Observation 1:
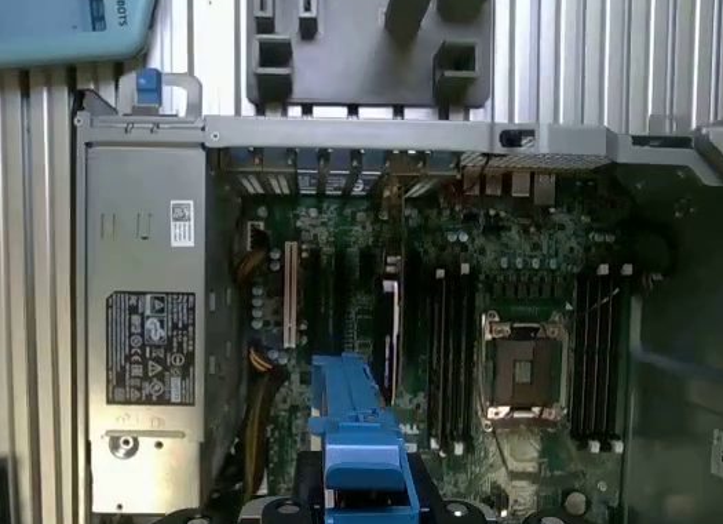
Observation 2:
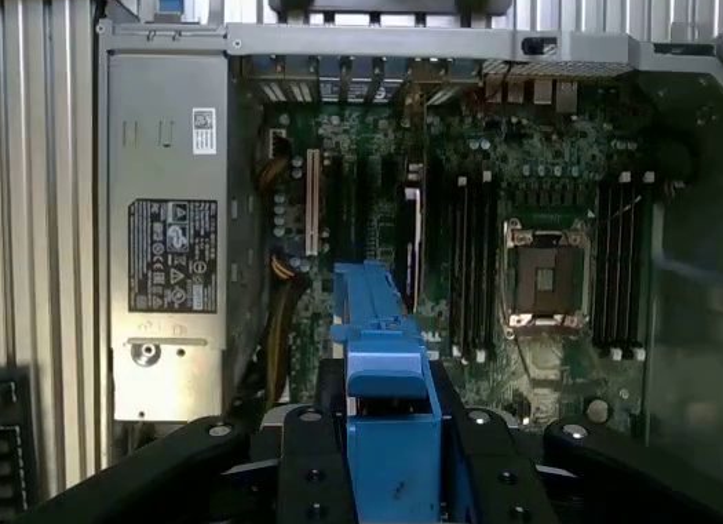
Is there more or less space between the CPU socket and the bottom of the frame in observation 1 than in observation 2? less
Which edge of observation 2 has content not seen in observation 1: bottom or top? bottom
